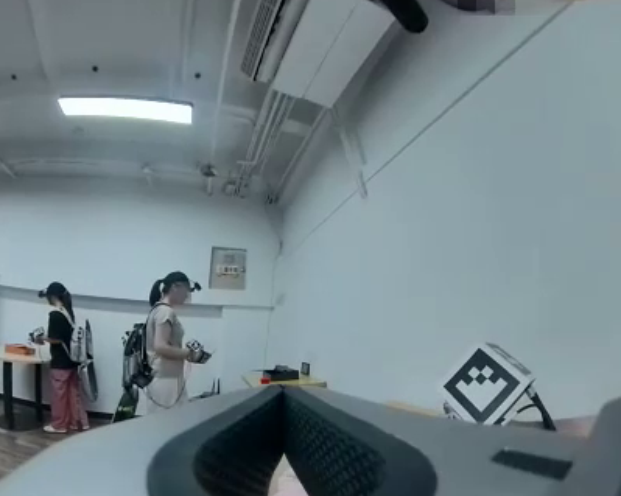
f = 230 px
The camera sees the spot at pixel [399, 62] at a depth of 1.42 metres.
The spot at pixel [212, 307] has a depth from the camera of 2.67 metres.
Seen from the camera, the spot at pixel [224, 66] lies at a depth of 1.47 metres.
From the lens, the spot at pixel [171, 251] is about 2.61 metres away.
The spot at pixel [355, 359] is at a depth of 1.48 metres.
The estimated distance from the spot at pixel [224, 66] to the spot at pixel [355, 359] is 2.32 metres.
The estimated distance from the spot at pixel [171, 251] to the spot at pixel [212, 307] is 0.87 metres.
